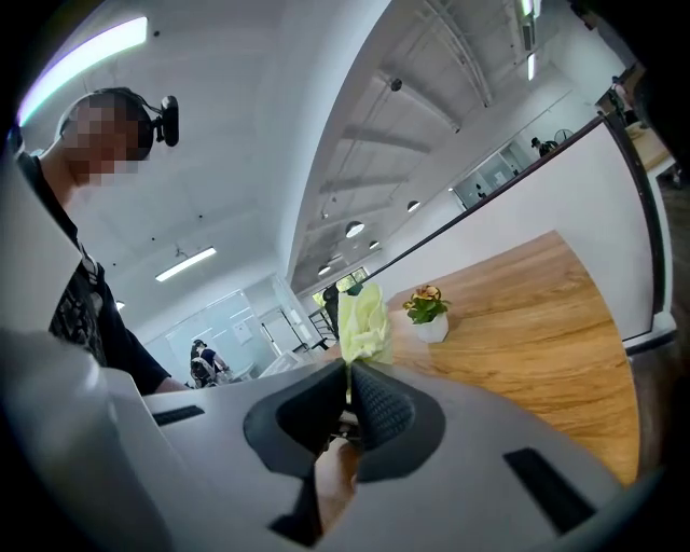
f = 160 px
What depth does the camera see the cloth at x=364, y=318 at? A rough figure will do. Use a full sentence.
The camera is separated from the cloth at x=364, y=318 by 0.1 m.
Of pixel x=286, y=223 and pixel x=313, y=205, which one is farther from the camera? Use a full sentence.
Of pixel x=313, y=205 and pixel x=286, y=223, the more remote from the camera is pixel x=286, y=223.
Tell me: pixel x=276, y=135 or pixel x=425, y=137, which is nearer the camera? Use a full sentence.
Between pixel x=425, y=137 and pixel x=276, y=135, the nearer to the camera turns out to be pixel x=276, y=135.
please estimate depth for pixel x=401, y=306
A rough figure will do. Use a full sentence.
Pixel x=401, y=306 lies at roughly 0.8 m from the camera.
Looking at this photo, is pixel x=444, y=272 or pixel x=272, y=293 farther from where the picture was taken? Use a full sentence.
Of the two, pixel x=444, y=272 and pixel x=272, y=293, the farther is pixel x=272, y=293.
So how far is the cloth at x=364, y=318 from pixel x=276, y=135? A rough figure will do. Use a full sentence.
The segment joining the cloth at x=364, y=318 and pixel x=276, y=135 has a length of 2.6 m.
